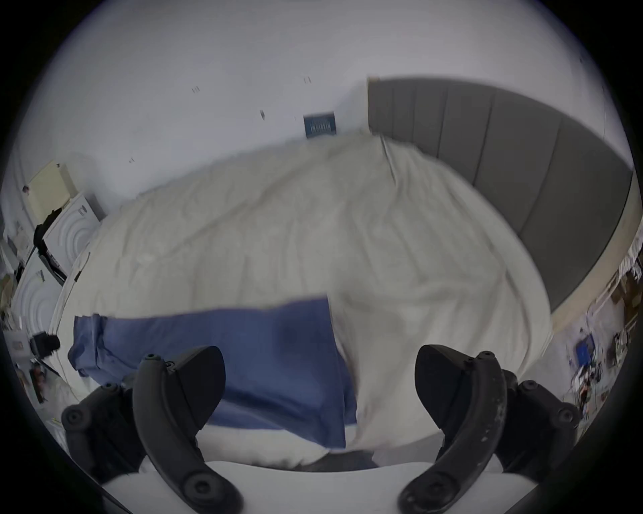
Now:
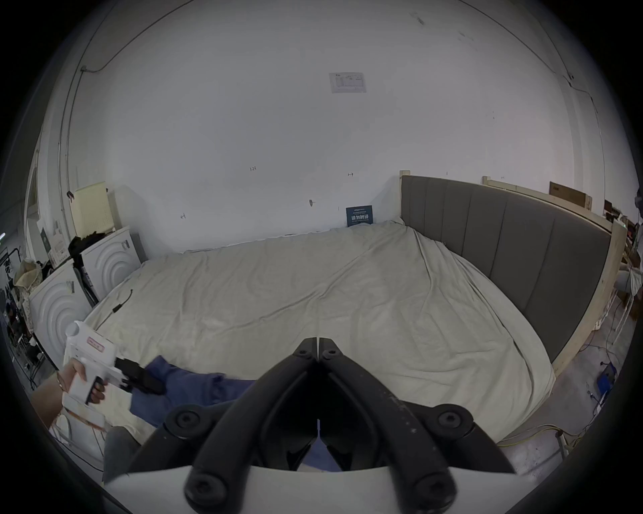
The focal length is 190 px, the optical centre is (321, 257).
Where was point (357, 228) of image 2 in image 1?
[317, 138]
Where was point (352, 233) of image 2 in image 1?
[309, 143]
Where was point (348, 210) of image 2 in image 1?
[306, 119]
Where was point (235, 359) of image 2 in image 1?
[158, 294]
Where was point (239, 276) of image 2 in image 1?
[178, 203]
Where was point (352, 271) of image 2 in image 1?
[297, 176]
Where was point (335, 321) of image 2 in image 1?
[265, 233]
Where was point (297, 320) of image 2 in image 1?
[223, 237]
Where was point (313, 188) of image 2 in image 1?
[264, 98]
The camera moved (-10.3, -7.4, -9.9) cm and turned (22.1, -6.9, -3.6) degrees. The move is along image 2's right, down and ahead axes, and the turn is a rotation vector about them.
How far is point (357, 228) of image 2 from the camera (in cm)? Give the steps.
In image 1: (317, 138)
Lens distortion: too large to triangulate
Depth ≈ 114.3 cm
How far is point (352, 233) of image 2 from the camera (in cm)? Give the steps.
In image 1: (309, 143)
Lens distortion: too large to triangulate
Depth ≈ 105.9 cm
